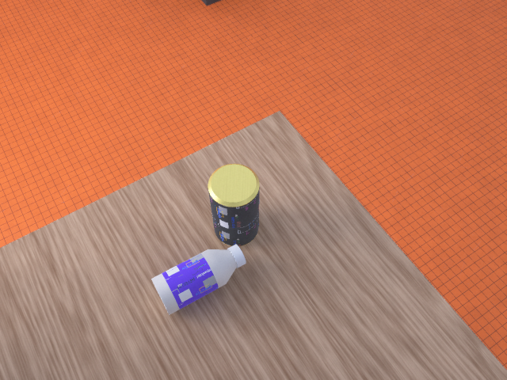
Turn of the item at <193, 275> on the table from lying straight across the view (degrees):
30
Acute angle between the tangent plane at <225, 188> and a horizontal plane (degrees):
0
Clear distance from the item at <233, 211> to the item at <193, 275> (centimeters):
0.9
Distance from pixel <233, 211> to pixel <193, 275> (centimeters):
9.8
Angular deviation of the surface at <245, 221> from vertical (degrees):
0
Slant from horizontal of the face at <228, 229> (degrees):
90
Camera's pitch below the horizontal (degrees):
58
